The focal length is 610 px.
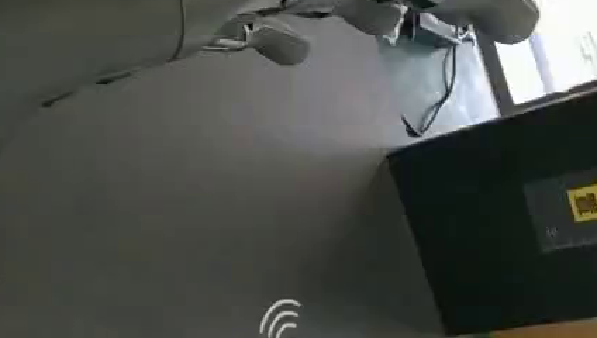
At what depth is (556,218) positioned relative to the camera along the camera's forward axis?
0.349 metres

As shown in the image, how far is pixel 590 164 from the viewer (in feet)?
1.079

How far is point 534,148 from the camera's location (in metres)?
0.350

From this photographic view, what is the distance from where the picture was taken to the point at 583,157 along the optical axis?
33.1cm

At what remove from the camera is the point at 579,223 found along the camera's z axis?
34.0 centimetres
